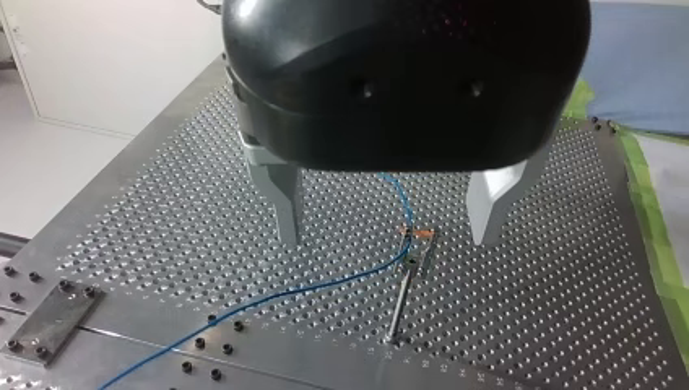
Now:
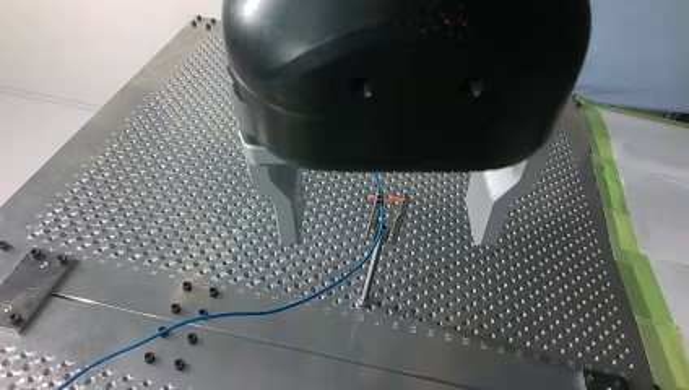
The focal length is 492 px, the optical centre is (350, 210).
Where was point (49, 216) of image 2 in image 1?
[79, 248]
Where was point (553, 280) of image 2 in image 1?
[591, 316]
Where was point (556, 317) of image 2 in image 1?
[596, 356]
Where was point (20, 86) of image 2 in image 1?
[58, 117]
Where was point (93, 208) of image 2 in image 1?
[122, 239]
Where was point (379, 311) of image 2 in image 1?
[408, 348]
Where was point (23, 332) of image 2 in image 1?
[49, 366]
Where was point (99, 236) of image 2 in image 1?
[127, 267]
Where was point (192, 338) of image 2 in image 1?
[216, 374]
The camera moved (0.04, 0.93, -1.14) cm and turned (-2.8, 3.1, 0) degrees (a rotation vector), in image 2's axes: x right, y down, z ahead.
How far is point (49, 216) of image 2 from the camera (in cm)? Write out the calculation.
Same point in image 1: (79, 248)
Lens distortion: small
Without the rotation = (79, 248) rotated by (2.8, -3.1, 0) degrees = (44, 225)
Disparity in y = 225 - 216 = 9 px, too small to triangulate
Depth: about 59.7 cm
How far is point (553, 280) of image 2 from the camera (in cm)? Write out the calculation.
Same point in image 1: (591, 316)
Lens distortion: small
Without the rotation = (591, 316) rotated by (2.8, -3.1, 0) degrees = (557, 289)
Disparity in y = 289 - 280 = 9 px, too small to triangulate
Depth: about 64.1 cm
